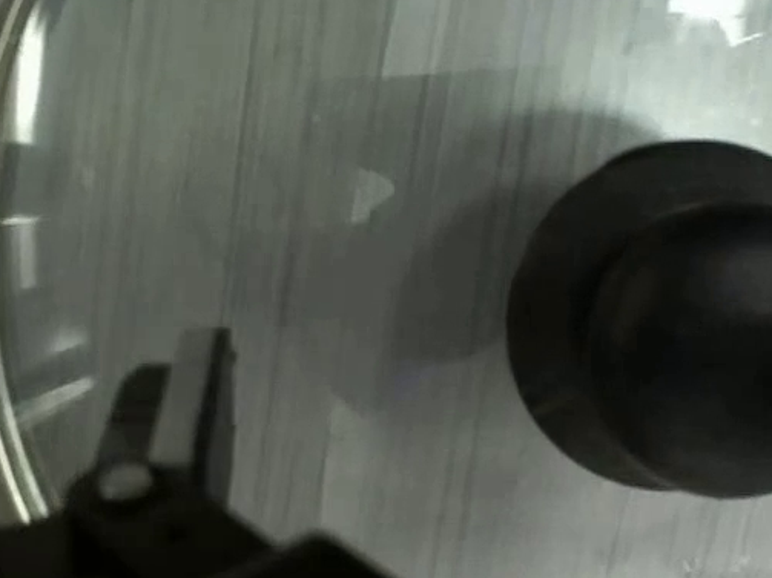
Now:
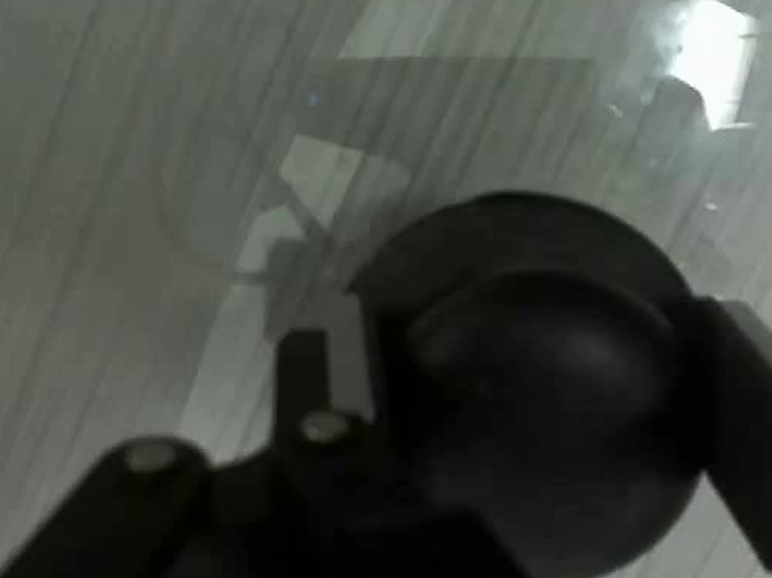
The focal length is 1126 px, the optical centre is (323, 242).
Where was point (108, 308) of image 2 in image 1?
[238, 364]
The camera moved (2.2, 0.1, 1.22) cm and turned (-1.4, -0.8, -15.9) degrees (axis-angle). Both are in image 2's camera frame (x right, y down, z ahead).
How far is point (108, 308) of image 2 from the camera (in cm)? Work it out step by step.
Same point in image 1: (238, 364)
Lens distortion: small
Corrected for the turn = (238, 364) rotated by (1.4, 0.8, 15.9) degrees = (227, 311)
Shift in x = 227 - 108 = 119 px
Pixels from centre = 227 - 323 = -96 px
Depth = (focal length * move right - pixels from centre * move ahead) / shift = (1126 * 2.2 - (-96) * 1.22) / 119 = (2477.2 - (-117.12)) / 119 = 2594.32 / 119 = 21.8 cm
